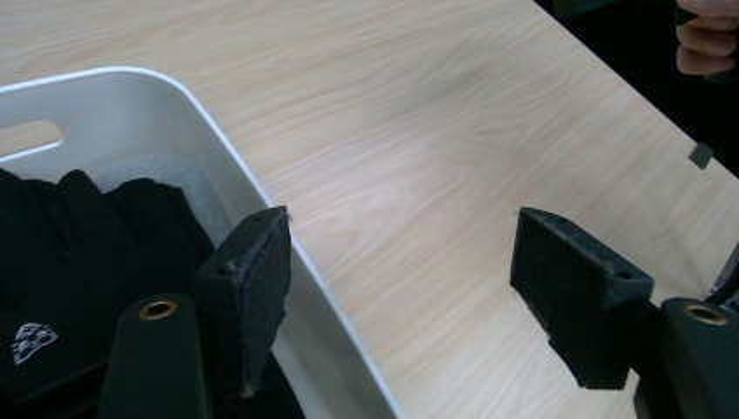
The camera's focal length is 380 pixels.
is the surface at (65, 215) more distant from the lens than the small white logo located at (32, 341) Yep
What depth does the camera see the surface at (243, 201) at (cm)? 20.4 cm
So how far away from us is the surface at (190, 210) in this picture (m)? 0.205 m
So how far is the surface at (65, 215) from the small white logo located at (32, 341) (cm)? 5.6 cm
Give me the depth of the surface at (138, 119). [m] 0.223 m
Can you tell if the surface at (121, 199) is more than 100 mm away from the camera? Yep
